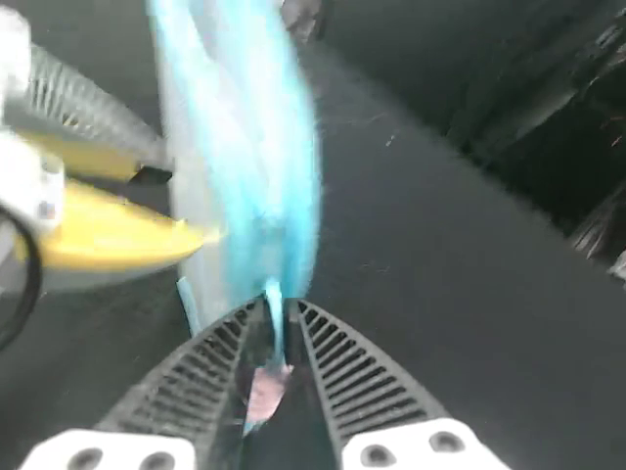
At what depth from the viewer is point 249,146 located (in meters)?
0.14

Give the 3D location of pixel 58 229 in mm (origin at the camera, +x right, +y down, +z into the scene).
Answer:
(-68, 0, 122)

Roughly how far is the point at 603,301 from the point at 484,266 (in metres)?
0.12

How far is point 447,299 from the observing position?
36.0cm

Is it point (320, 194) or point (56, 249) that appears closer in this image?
point (56, 249)

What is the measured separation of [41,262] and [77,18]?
1.388 ft

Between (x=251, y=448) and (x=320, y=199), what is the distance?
0.678 feet

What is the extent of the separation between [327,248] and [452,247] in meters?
0.12

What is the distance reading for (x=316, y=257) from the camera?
1.150 ft

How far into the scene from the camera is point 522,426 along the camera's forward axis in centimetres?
31.1

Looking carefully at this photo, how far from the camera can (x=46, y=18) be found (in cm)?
43.6

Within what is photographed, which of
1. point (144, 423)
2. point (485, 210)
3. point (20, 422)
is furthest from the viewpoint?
point (485, 210)

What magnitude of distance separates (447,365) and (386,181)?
0.18m

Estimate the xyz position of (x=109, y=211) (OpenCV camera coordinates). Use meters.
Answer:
(-0.062, -0.005, 0.139)

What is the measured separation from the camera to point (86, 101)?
167 millimetres

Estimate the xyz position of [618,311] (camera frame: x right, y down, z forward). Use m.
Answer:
(0.280, 0.074, 0.400)

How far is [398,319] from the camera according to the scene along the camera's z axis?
336 millimetres

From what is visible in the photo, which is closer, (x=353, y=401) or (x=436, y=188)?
(x=353, y=401)

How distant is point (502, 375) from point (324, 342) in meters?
0.28

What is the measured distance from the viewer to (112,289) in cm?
29.2

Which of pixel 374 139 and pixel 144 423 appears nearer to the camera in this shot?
pixel 144 423

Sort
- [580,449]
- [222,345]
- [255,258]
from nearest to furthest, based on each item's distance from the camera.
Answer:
1. [222,345]
2. [255,258]
3. [580,449]

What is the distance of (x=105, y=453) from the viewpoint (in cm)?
7.0
